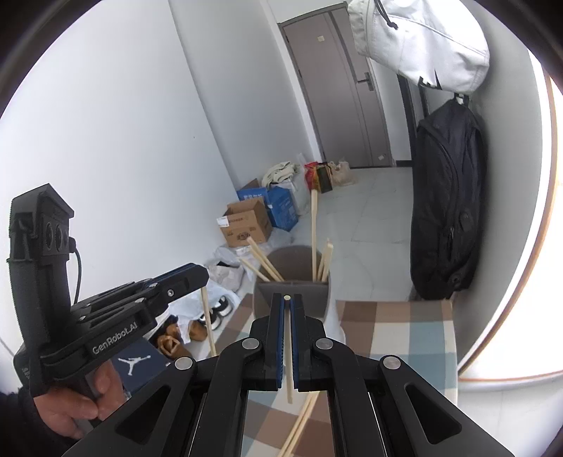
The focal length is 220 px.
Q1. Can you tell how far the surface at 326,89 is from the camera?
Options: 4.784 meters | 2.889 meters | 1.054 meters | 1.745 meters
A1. 1.745 meters

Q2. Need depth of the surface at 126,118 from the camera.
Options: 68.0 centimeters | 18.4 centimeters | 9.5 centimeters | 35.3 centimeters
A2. 68.0 centimeters

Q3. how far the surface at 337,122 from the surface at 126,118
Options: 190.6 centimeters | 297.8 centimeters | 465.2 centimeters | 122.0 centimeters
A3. 190.6 centimeters

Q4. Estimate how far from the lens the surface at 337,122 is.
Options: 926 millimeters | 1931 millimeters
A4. 1931 millimeters

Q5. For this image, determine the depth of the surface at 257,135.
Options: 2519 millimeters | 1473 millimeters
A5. 1473 millimeters

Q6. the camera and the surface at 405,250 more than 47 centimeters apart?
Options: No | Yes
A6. Yes

